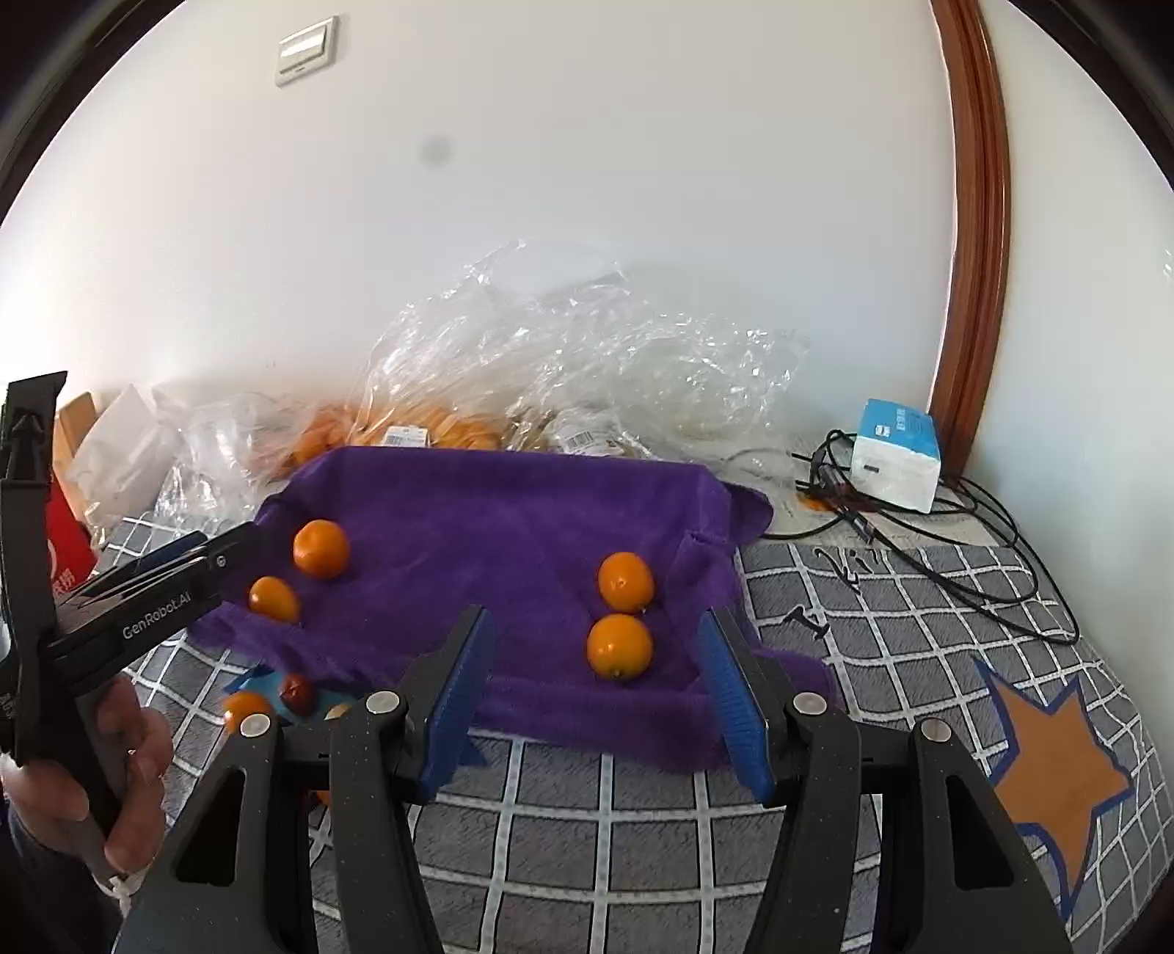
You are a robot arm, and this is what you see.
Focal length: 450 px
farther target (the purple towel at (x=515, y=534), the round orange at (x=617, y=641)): purple towel
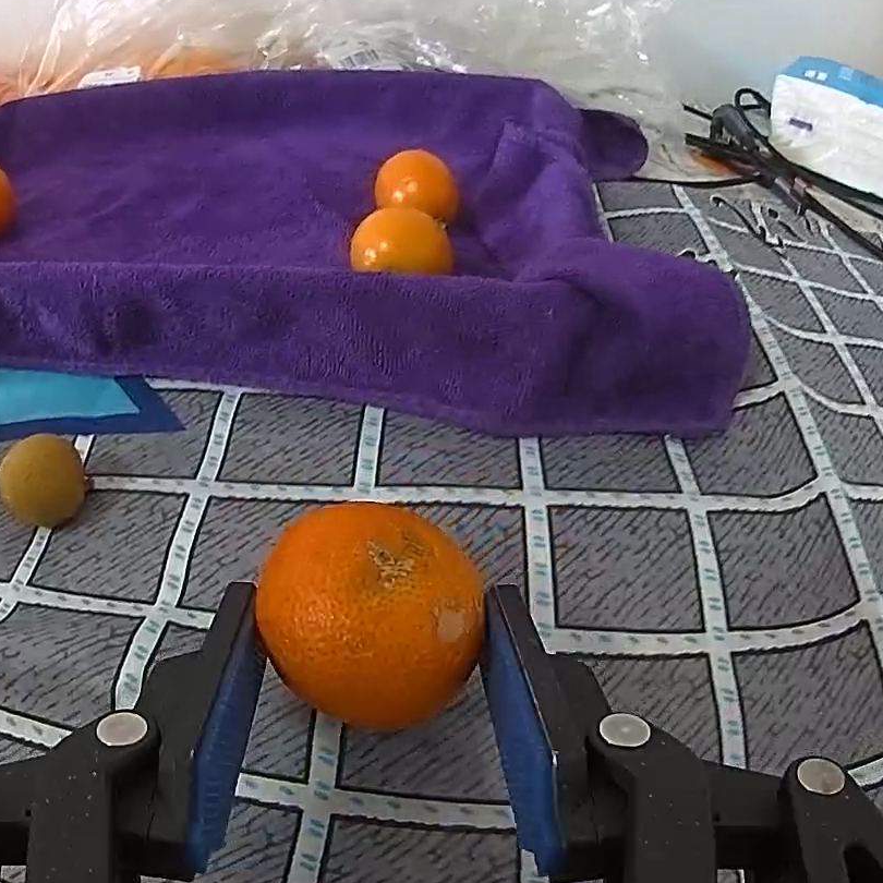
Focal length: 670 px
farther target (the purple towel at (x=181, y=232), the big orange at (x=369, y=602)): purple towel
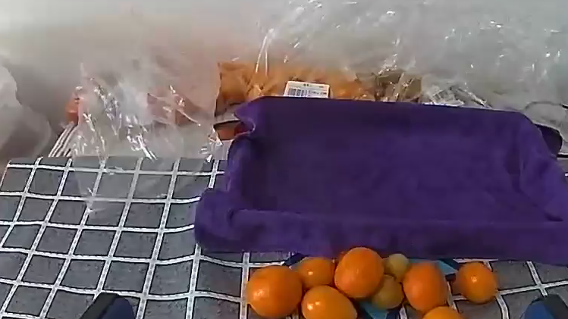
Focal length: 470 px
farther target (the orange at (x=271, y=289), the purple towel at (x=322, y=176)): purple towel
